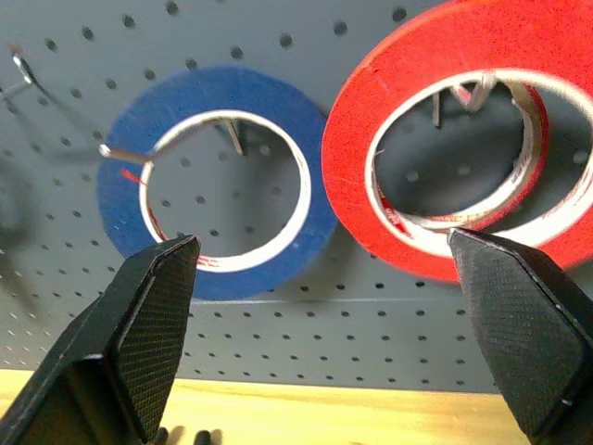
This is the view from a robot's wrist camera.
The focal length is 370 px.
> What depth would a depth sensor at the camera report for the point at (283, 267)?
18.5 cm
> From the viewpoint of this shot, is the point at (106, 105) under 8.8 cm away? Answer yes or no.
no
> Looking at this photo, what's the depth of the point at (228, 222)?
22.0 cm
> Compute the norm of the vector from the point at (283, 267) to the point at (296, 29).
11.0 cm
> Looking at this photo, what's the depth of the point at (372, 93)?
12.1 cm
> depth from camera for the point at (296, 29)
15.5 cm
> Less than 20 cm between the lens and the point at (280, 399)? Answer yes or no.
no
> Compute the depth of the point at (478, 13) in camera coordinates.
9.6 cm
